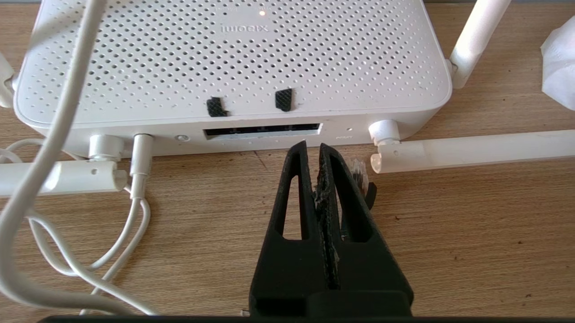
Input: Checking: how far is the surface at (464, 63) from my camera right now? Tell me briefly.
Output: Measured from the camera, the surface at (464, 63) is 15.7 centimetres away.
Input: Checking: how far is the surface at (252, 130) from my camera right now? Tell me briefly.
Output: Measured from the camera, the surface at (252, 130) is 14.1 centimetres away.
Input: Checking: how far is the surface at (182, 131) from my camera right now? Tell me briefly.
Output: Measured from the camera, the surface at (182, 131) is 13.6 centimetres away.
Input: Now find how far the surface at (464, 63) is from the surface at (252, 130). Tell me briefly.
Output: The estimated distance from the surface at (464, 63) to the surface at (252, 130) is 12.0 centimetres.
